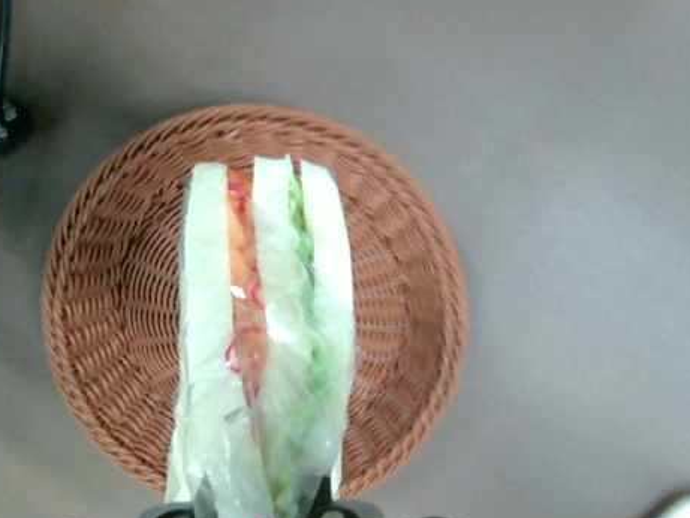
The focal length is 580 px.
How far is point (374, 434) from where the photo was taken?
16.89 inches

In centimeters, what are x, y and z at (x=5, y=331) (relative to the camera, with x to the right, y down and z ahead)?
(-27.4, 5.9, 46.2)

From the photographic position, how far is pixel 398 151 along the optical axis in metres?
0.43

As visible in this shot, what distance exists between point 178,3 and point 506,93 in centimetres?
24.2

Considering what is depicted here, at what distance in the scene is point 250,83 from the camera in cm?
42.4

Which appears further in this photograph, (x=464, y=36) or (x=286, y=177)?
(x=464, y=36)

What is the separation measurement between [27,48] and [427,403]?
15.22 inches

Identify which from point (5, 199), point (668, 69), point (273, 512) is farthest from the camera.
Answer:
point (5, 199)

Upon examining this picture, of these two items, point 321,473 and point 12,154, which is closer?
point 321,473

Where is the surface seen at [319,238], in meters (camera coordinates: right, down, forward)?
(-0.007, -0.005, 0.153)

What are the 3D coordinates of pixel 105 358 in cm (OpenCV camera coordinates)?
(-17.9, 7.5, 43.0)

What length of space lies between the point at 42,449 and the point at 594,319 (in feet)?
1.51

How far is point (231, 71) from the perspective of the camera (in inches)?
16.68

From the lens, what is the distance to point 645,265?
435mm

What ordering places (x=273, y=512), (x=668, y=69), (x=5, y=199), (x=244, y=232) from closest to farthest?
(x=273, y=512) → (x=244, y=232) → (x=668, y=69) → (x=5, y=199)

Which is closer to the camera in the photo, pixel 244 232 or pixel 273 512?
pixel 273 512

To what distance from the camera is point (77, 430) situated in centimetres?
47.4

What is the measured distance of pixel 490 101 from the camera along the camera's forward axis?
0.42m

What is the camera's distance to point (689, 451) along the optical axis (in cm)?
45.7

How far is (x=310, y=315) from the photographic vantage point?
14.2 cm

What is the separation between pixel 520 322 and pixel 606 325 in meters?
0.07

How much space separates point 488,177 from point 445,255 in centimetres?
8.0

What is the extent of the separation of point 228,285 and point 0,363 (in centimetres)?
41.9
